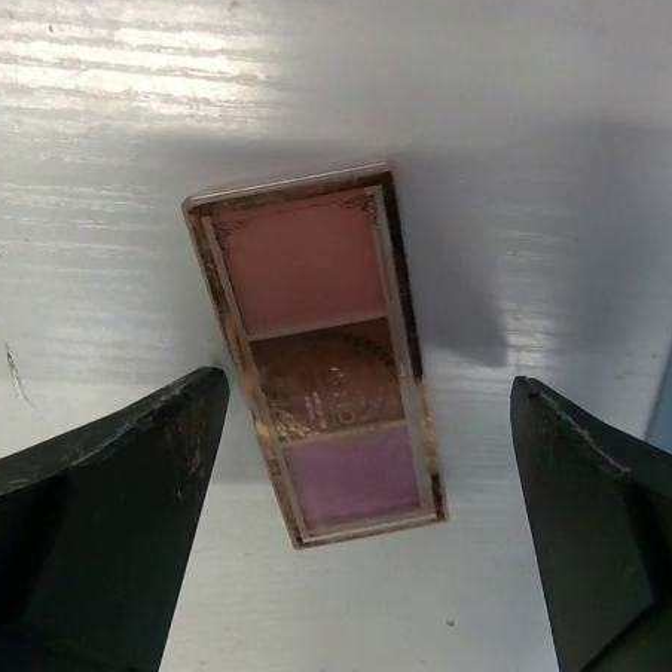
In reality, the multicolour palette seen at 304,254 is 0.045 meters wide.
The estimated depth of the multicolour palette seen at 304,254 from the camera is 0.135 meters.
